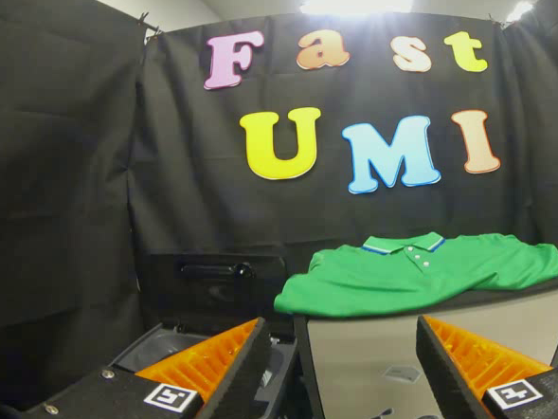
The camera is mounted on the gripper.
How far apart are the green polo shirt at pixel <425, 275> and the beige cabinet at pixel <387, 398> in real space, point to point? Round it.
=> 21 cm or so.
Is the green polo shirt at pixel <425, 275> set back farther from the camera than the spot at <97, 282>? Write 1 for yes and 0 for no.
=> 0
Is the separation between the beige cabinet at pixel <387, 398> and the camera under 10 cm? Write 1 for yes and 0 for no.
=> 0
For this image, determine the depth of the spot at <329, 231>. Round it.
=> Roughly 115 cm.
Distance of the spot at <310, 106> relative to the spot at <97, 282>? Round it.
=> About 113 cm.
